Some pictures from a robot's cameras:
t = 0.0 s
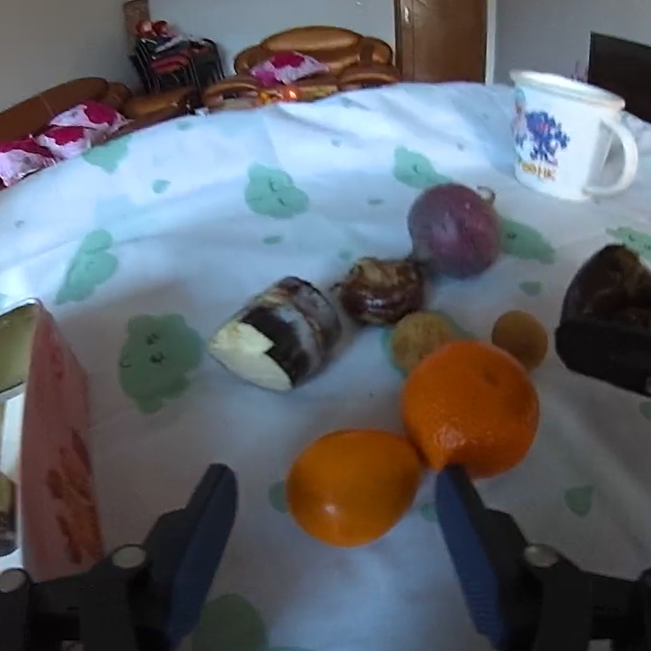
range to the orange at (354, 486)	11.3 cm
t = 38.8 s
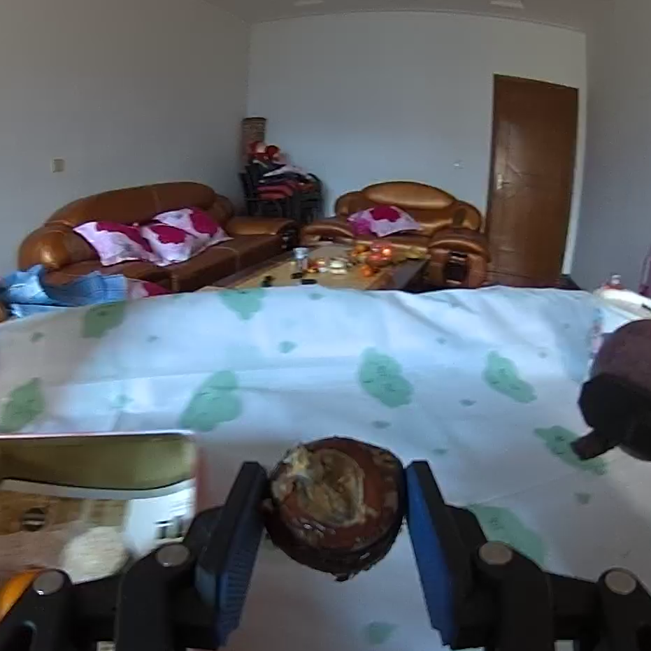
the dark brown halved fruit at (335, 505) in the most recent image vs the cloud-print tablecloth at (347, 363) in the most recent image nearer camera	The dark brown halved fruit
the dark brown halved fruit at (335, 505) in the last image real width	3.7 cm
